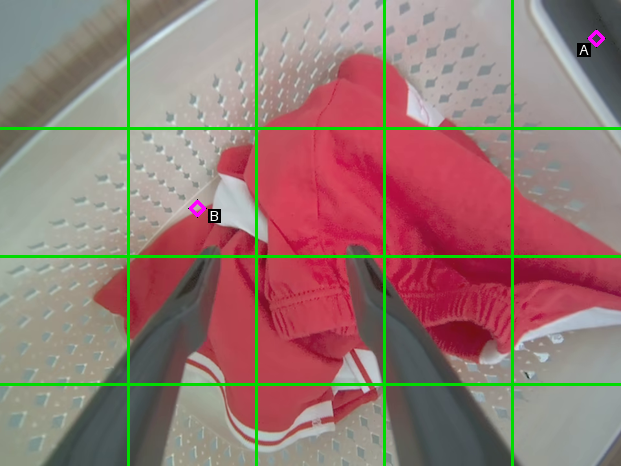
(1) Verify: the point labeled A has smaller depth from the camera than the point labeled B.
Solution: Nope
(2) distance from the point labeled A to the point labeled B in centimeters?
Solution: The estimated distance from the point labeled B to the point labeled A is 35.1 centimetres.
